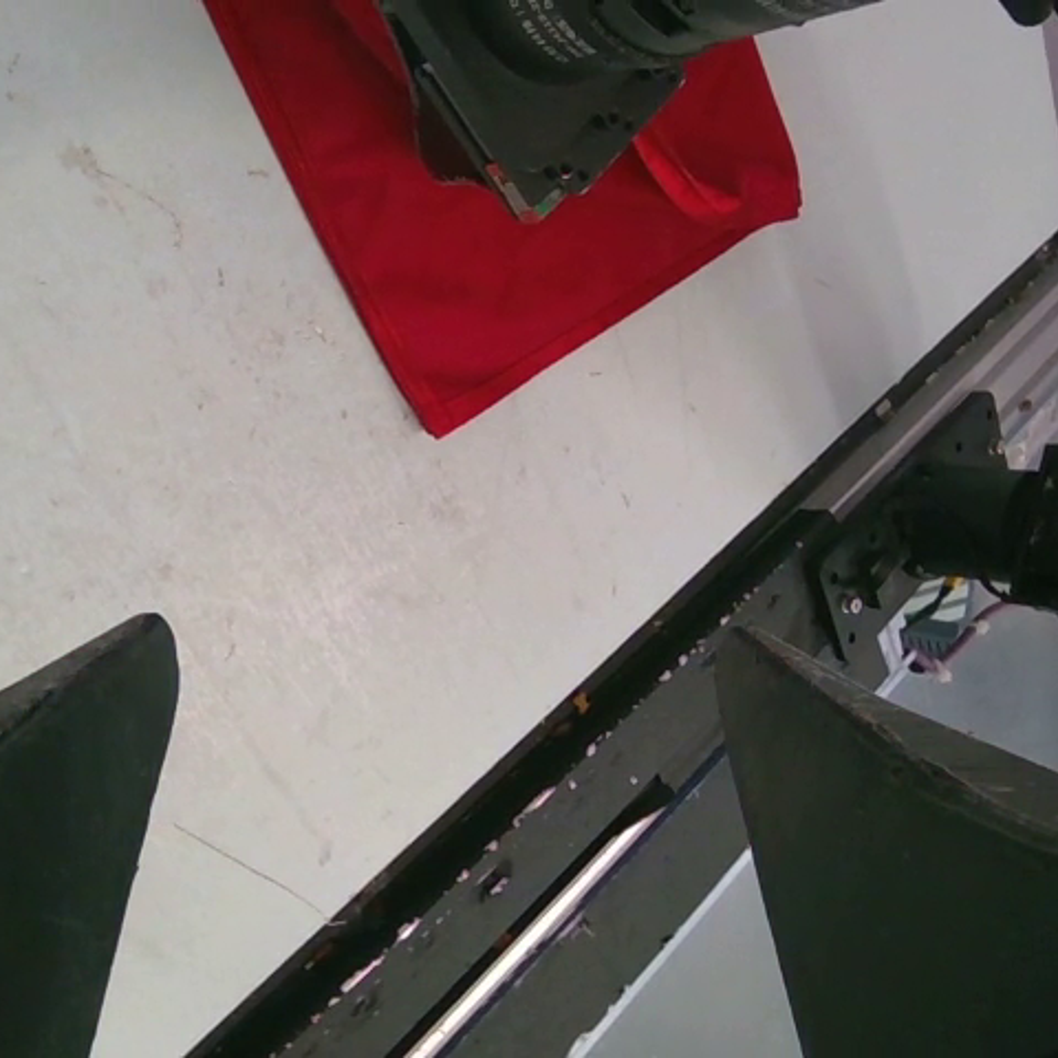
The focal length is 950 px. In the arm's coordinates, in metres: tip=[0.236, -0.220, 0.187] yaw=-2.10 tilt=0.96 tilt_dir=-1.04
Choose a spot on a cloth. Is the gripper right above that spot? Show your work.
Cloth: pixel (488, 292)
Where the gripper would land: (117, 551)
Offset right in the picture ≈ 0.142 m
Offset up in the picture ≈ 0.092 m
Picture right, in the arm's axes = (cos(yaw), sin(yaw)) = (cos(-2.10), sin(-2.10)) = (-0.505, -0.863)
Picture up, in the arm's axes = (-sin(yaw), cos(yaw)) = (0.863, -0.505)
Move = offset right · picture right + offset up · picture up = 0.142 · (-0.505, -0.863) + 0.092 · (0.863, -0.505) = (0.008, -0.169) m
Goal = tip + move = (0.236, -0.220) + (0.008, -0.169) = (0.244, -0.389) m
Distance to move = √(0.008² + (-0.169)²) = 0.169 m
Lined up (within 0.02 m)? 0.169 ≥ 0.02, so no
